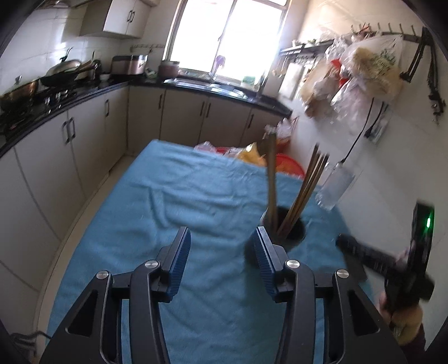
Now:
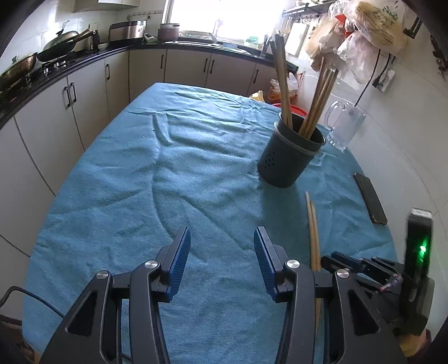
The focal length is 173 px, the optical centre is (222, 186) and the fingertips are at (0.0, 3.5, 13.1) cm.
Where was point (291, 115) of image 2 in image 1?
[276, 211]
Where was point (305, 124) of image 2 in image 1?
[289, 216]
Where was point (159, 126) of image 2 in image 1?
[156, 206]
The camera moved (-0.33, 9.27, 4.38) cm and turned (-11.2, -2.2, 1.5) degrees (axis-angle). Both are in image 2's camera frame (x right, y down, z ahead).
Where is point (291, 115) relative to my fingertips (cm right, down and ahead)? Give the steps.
Match in image 1: (276, 211)
Lens distortion: too large to triangulate
Depth ≈ 24.7 cm
Right of the camera ≈ 11.2 cm
Down from the camera ≈ -11.5 cm
Offset = (right, down, depth) − fingertips = (11.2, -11.5, 24.7) − (0.0, 3.5, 13.1) = (11.2, -15.0, 11.6) cm
Would closing now pinch that exact spot? no
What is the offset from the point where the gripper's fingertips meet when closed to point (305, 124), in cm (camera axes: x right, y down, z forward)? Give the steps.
Match in image 1: (289, 216)
Lens distortion: too large to triangulate
Depth ≈ 23.7 cm
Right of the camera ≈ 13.1 cm
Down from the camera ≈ -9.8 cm
Offset = (right, down, depth) − fingertips = (13.1, -9.8, 23.7) − (0.0, 3.5, 13.1) = (13.1, -13.3, 10.6) cm
Would closing now pinch that exact spot? no
